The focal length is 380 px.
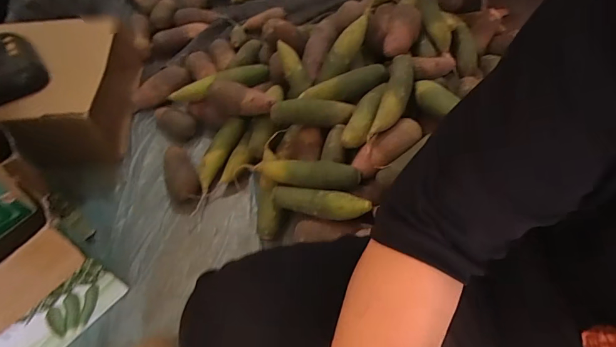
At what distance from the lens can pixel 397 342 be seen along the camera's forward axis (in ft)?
0.712

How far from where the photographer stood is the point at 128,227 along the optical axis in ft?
2.752

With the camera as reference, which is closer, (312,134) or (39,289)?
(39,289)

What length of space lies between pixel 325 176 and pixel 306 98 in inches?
7.21

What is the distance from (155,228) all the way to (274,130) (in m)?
0.343

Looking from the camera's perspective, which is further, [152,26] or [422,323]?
[152,26]

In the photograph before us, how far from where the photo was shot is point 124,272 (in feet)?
2.557

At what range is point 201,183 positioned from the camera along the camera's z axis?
86.7 cm

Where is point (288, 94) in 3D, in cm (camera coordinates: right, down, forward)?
(-4.8, -19.4, 92.2)

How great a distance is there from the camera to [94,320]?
726 mm

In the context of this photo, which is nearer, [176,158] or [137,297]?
[137,297]

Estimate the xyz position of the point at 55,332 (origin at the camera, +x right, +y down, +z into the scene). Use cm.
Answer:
(-43.3, 27.3, 64.6)

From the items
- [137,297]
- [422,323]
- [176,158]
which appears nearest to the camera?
[422,323]

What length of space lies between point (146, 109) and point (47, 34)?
0.941 feet

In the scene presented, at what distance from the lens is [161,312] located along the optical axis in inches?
28.02

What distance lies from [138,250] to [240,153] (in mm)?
302

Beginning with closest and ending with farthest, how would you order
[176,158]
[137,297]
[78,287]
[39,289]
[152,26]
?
[39,289] → [78,287] → [137,297] → [176,158] → [152,26]

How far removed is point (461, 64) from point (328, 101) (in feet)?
1.322

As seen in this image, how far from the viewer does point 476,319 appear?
33.5cm

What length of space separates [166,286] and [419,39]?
0.810m

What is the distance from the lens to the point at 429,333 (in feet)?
0.736

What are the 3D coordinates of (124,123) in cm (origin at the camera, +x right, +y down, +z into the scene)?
(-50.5, -13.7, 104.1)

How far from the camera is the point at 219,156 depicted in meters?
0.869
